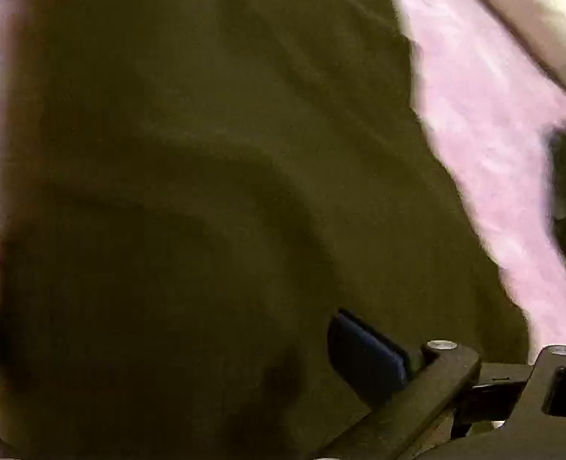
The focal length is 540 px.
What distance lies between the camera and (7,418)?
11.9cm

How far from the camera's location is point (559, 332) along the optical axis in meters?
0.476

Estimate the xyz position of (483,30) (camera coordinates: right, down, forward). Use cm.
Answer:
(27.5, -24.9, 65.6)

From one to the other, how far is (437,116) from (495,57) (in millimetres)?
297

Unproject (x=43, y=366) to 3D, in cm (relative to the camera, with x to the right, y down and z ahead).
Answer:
(-6.0, 3.7, 12.8)

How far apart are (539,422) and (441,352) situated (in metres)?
0.029

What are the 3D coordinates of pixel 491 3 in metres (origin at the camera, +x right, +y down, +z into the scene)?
(0.325, -0.318, 0.722)

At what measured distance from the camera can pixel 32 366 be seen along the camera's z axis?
128 mm

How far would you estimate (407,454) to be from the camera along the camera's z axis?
71 mm

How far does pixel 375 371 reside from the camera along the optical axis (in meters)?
0.115

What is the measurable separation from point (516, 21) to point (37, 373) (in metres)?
0.820

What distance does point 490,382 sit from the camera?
9.2 cm

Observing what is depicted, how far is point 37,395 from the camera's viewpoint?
0.124 metres

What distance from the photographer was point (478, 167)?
0.447 metres

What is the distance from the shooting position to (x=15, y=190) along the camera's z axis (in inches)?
6.33
